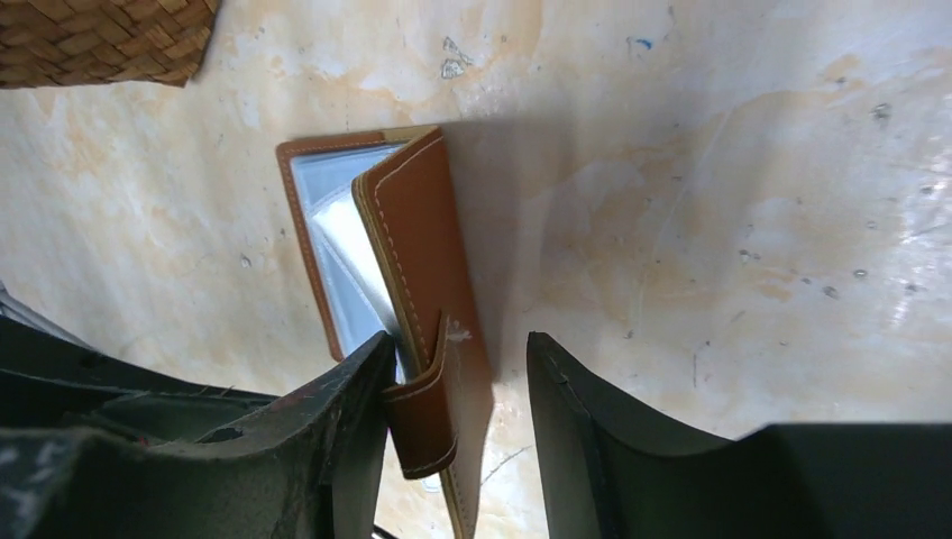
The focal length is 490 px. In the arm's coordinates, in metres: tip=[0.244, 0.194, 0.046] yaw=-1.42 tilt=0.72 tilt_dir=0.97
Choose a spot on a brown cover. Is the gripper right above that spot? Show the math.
Brown cover: at (438, 407)
Spot straight below the gripper: (463, 339)
Error right in the image ≈ 0.011 m (measured parallel to the ground, though from here the point appears left of the landing spot)
Error up in the image ≈ -0.003 m
Image right, in the arm's axes = (cos(yaw), sin(yaw)) = (cos(-1.42), sin(-1.42)) = (0.150, -0.989)
Image up, in the arm's axes = (-sin(yaw), cos(yaw)) = (0.989, 0.150)
Move = error right × image right + error up × image up = 0.011 × (0.150, -0.989) + (-0.003) × (0.989, 0.150) = (-0.001, -0.011) m
New position = tip + move = (0.244, 0.194) + (-0.001, -0.011) = (0.243, 0.183) m
Distance to move = √((-0.001)² + (-0.011)²) = 0.011 m
Lined up (within 0.02 m)? 0.011 < 0.02, so yes
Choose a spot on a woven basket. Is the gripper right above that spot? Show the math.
Woven basket: at (74, 42)
Spot straight below the gripper: (463, 339)
Error right in the image ≈ -0.143 m
Error up in the image ≈ 0.084 m
Image right, in the arm's axes = (cos(yaw), sin(yaw)) = (cos(-1.42), sin(-1.42)) = (0.150, -0.989)
Image up, in the arm's axes = (-sin(yaw), cos(yaw)) = (0.989, 0.150)
Move = error right × image right + error up × image up = -0.143 × (0.150, -0.989) + 0.084 × (0.989, 0.150) = (0.062, 0.154) m
New position = tip + move = (0.244, 0.194) + (0.062, 0.154) = (0.306, 0.348) m
Distance to move = √(0.062² + 0.154²) = 0.166 m
Lined up (within 0.02 m)? 0.166 ≥ 0.02, so no
